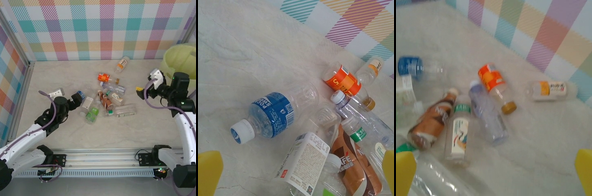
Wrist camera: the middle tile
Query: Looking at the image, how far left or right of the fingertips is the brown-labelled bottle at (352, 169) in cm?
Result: 8.7cm right
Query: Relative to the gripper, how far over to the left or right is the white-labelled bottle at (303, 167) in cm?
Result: 0.3cm right
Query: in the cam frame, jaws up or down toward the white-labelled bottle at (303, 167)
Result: down
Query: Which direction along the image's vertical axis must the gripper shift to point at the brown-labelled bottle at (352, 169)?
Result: down
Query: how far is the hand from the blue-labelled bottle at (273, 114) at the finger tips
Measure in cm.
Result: 14.2cm
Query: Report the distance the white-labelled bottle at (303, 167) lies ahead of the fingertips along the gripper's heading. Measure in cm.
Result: 7.9cm
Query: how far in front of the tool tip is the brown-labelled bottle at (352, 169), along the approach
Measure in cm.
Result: 12.4cm
